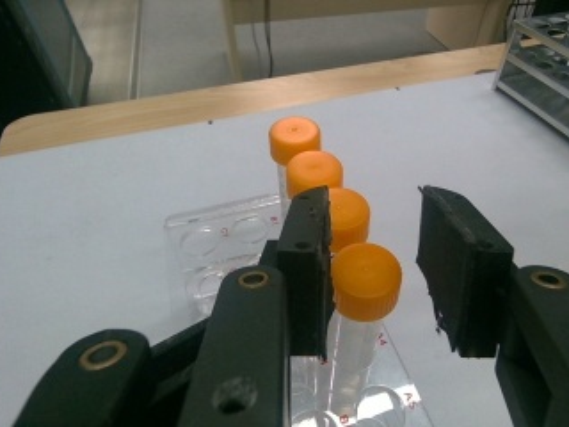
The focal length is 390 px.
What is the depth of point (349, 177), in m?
0.319
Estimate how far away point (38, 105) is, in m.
1.162
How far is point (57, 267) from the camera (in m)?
0.249
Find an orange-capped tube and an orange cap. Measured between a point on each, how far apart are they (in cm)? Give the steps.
Orange-capped tube: pixel (313, 166), depth ≈ 13.9 cm
Orange cap: pixel (365, 269), depth ≈ 10.9 cm
Offset in the image plane ≈ 3.7 cm
Depth offset = 13.9 − 10.9 = 3.0 cm
Distance = √(offset in the image plane² + depth offset²) = √(3.7² + 3.0²) = 4.8 cm
